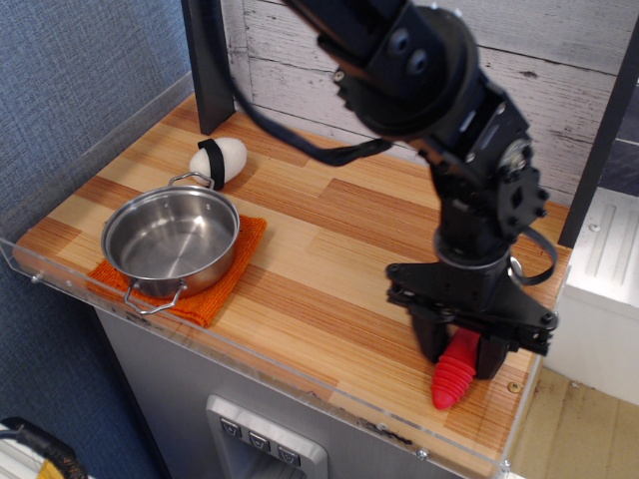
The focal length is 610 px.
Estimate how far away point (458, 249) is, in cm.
32.1
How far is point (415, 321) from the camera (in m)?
0.38
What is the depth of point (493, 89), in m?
0.23
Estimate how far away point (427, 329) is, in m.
0.38
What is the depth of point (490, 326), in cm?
36.1
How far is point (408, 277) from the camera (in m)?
0.37
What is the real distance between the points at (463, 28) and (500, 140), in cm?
6.1
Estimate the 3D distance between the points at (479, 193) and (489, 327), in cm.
10.0
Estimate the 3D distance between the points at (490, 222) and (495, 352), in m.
0.10
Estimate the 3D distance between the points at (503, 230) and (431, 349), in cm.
13.5
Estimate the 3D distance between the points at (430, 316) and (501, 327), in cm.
4.2
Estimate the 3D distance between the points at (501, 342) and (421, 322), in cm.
5.0
